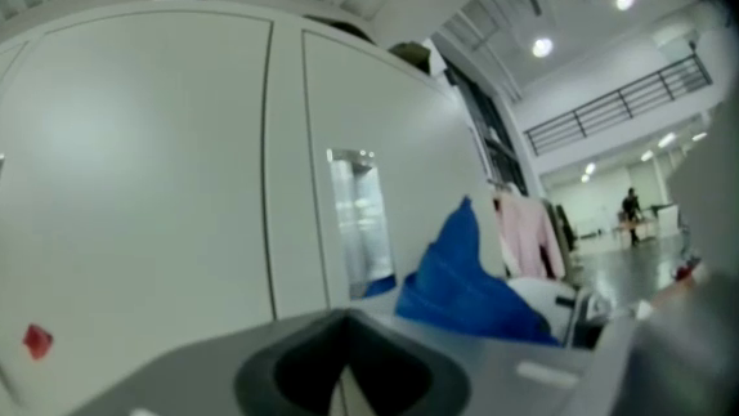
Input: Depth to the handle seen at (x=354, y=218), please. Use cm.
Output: Depth: 13.3 cm.
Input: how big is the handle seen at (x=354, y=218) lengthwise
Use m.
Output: My estimate is 0.106 m.
